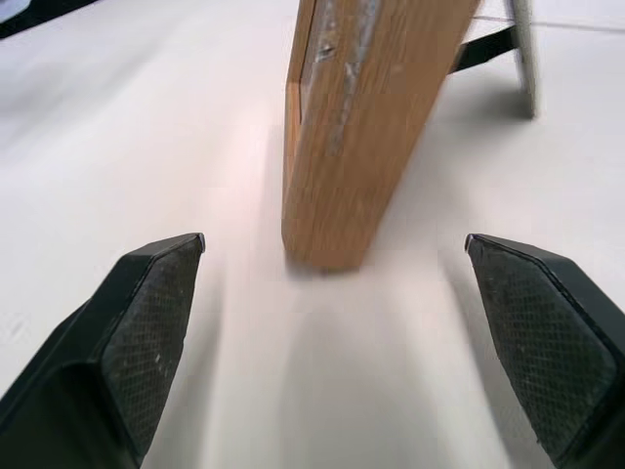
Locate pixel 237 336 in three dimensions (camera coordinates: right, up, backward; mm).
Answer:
(-21, -31, -115)

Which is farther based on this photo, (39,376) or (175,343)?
(175,343)

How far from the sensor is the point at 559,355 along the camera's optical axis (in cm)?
6.5

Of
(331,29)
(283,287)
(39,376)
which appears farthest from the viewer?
(283,287)

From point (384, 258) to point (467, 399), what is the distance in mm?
48

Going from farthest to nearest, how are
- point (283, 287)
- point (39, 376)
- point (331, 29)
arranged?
point (283, 287)
point (331, 29)
point (39, 376)

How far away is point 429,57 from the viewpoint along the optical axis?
0.076 metres

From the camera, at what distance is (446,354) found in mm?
103

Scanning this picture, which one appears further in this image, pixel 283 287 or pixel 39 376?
pixel 283 287

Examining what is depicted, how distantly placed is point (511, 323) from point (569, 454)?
25 millimetres

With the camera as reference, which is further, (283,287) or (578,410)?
(283,287)

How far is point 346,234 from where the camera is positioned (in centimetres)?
10.4

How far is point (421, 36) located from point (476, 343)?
0.078 m

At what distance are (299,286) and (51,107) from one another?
0.837ft

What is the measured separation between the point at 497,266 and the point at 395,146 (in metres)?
0.036

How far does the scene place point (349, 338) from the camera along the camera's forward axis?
0.363 feet

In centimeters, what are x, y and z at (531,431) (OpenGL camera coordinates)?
(5.2, -4.6, -8.9)

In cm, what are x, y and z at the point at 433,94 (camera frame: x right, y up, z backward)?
(2.7, 3.0, -8.1)

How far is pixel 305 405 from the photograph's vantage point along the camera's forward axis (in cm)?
9.9

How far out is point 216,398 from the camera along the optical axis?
0.103 m

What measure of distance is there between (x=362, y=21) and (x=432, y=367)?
0.084 meters

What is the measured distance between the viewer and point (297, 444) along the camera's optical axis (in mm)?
92

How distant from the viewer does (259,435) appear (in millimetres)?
95
